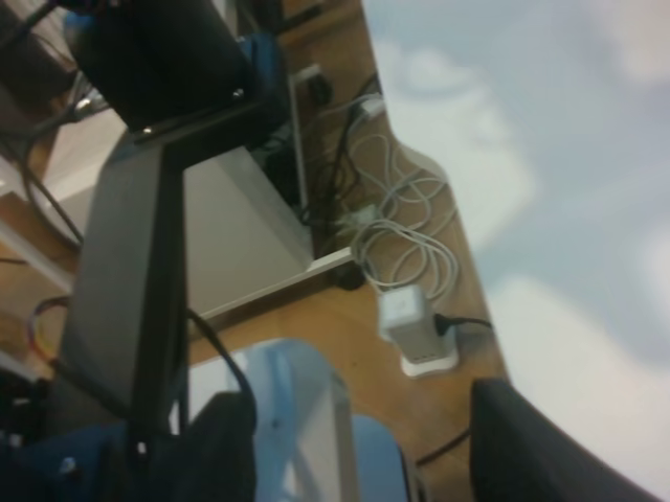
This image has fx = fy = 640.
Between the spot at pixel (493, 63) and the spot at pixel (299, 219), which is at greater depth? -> spot at pixel (299, 219)
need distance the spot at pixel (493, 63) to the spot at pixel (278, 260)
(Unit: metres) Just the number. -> 0.84
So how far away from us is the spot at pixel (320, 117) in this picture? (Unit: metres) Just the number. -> 1.64
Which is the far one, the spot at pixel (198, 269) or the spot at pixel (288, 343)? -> spot at pixel (198, 269)
